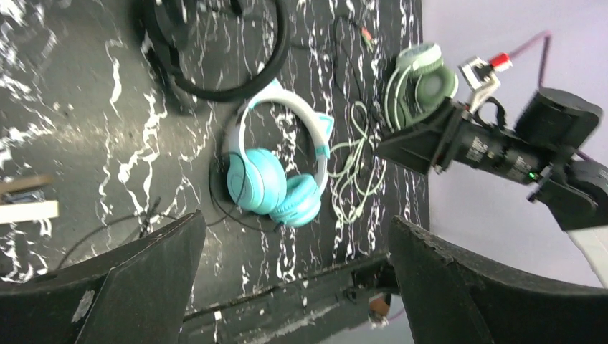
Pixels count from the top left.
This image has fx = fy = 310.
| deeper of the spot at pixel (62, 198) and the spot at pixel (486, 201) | The spot at pixel (486, 201) |
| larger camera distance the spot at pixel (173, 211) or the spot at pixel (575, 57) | The spot at pixel (575, 57) |
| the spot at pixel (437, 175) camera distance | 86 centimeters |
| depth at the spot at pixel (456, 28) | 82 centimeters |
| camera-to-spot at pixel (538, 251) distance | 70 centimeters |
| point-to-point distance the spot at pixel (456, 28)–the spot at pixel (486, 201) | 46 centimeters |
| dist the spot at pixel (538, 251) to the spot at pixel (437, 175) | 29 centimeters |
